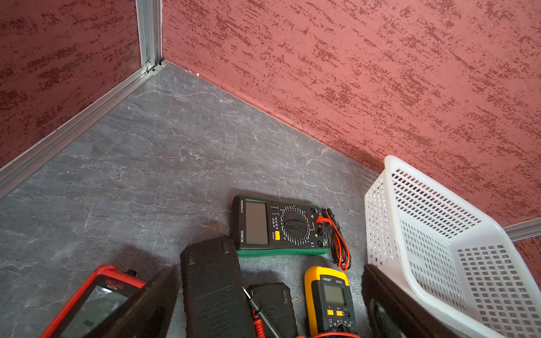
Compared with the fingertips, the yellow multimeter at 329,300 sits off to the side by 8.5 cm right.
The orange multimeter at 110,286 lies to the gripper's left.
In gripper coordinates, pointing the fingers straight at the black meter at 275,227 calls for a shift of 1.0 cm right and 12.5 cm down.
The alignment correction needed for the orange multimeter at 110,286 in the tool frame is 14.7 cm left and 8.4 cm down.
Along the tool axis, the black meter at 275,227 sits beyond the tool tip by 16.5 cm.
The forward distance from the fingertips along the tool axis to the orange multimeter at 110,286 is 4.8 cm.
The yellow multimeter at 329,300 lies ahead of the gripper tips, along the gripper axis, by 9.5 cm.
